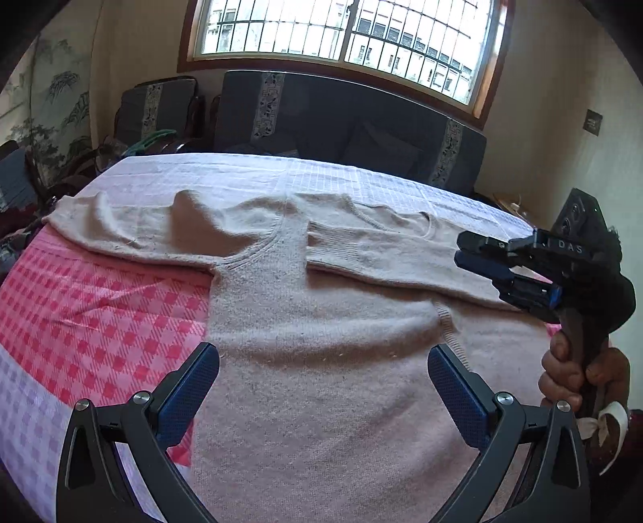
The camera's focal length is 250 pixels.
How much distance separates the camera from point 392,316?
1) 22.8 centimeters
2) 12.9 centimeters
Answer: 1
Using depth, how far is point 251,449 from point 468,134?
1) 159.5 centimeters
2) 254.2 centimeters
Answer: 1
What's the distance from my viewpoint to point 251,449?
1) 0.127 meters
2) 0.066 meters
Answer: 1
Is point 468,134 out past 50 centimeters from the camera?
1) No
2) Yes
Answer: 2
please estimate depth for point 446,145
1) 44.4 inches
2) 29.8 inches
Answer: 1
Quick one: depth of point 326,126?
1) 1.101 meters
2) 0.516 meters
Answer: 1
